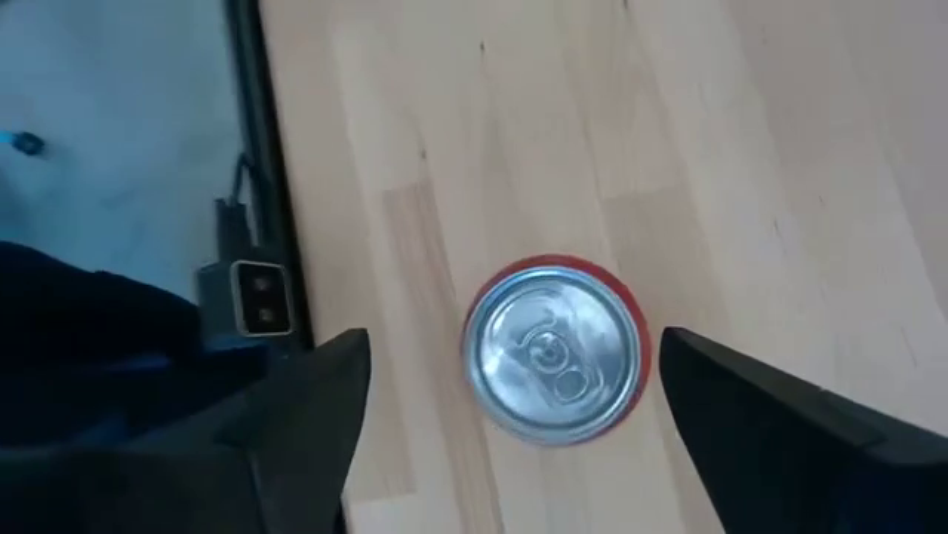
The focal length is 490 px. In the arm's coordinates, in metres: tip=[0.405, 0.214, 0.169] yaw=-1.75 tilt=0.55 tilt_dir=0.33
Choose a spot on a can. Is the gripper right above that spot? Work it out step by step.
Can: pixel (554, 343)
Spot straight below the gripper: (546, 342)
Offset right in the image: about 0.003 m
Offset up in the image: about 0.000 m
Image right, in the arm's axes = (cos(yaw), sin(yaw)) = (cos(-1.75), sin(-1.75)) = (-0.178, -0.984)
Image up, in the arm's axes = (-sin(yaw), cos(yaw)) = (0.984, -0.178)
Move = offset right * image right + offset up * image up = 0.003 * (-0.178, -0.984) + 0.000 * (0.984, -0.178) = (-0.001, -0.003) m
Goal = tip + move = (0.405, 0.214) + (-0.001, -0.003) = (0.404, 0.211) m
Length of the move = sqrt((-0.001)^2 + (-0.003)^2) = 0.003 m
Lined up (within 0.02 m)? 0.003 < 0.02, so yes
